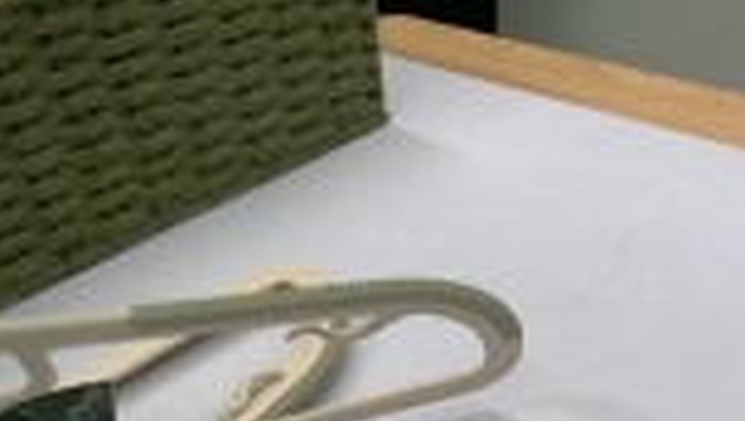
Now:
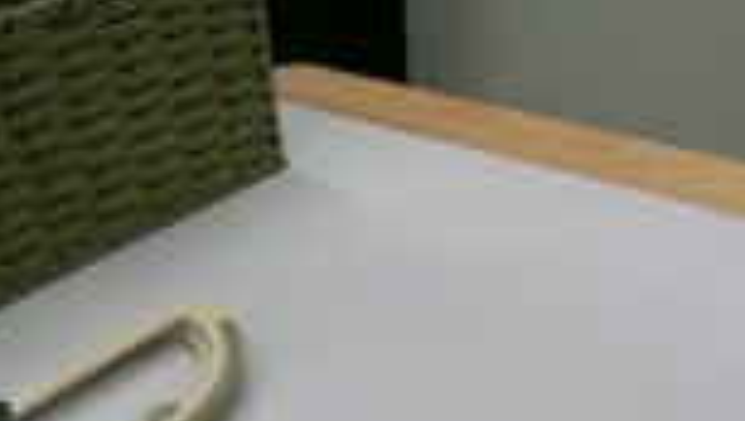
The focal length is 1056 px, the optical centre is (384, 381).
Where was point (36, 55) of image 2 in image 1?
[137, 2]
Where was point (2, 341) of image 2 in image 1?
[98, 299]
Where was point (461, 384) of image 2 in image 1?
[579, 359]
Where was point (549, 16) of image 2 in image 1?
out of view
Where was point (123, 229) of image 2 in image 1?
[220, 185]
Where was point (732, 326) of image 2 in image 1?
out of view
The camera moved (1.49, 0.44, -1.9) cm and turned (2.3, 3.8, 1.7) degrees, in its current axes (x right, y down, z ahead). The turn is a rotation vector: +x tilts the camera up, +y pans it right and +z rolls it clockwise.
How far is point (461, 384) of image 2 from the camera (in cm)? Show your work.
In image 1: (579, 359)
Lens distortion: small
With the camera's turn undone = (579, 359) rotated by (-2.3, -3.8, -1.7) degrees = (507, 397)
Shift in x = 507 − 461 = 46 px
Pixels from centre = 507 − 384 = 123 px
Depth = (focal length × move right − pixels from centre × move ahead) / shift = (1056 × 1.49 − 123 × (-1.9)) / 46 = (1573.44 − (-233.7)) / 46 = 1807.14 / 46 = 39.3 cm
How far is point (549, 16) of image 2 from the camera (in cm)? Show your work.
In image 1: out of view, so can't triangulate
Depth by eye ≈ 164.8 cm
